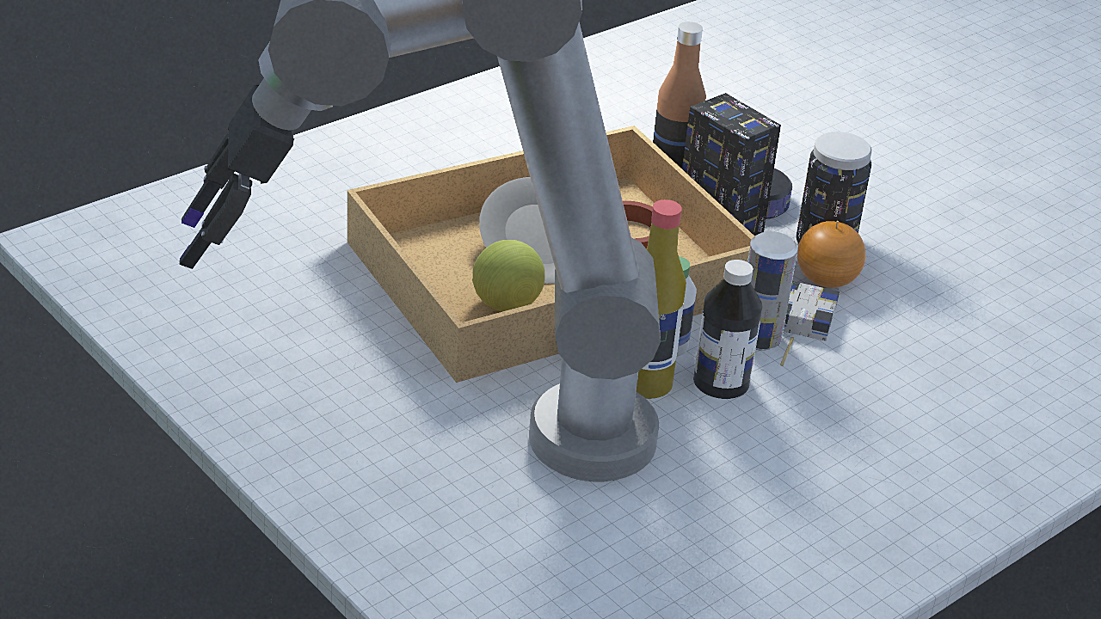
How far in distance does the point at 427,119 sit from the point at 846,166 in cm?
60.2

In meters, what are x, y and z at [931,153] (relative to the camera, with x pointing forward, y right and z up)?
(2.457, 0.520, 0.213)

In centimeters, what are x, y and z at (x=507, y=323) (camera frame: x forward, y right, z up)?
(197.3, -4.7, -1.6)

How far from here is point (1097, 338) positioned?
213.2 cm

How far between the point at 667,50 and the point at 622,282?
0.97m

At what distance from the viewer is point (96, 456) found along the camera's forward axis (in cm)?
300.8

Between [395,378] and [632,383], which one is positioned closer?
[632,383]

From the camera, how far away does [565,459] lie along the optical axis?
185.3 centimetres

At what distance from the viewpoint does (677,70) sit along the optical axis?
2.23m

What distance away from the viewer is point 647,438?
1874 mm

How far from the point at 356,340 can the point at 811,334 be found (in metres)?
0.53

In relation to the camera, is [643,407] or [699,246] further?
[699,246]

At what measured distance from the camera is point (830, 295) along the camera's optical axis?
6.967 feet

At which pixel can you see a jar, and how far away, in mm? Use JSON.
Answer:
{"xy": [835, 181], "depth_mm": 2161}

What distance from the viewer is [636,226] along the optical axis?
2256 millimetres

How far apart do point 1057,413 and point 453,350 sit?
2.217 feet

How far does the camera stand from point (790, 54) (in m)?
2.67

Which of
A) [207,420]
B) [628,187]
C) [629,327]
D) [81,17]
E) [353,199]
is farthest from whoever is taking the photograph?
[81,17]
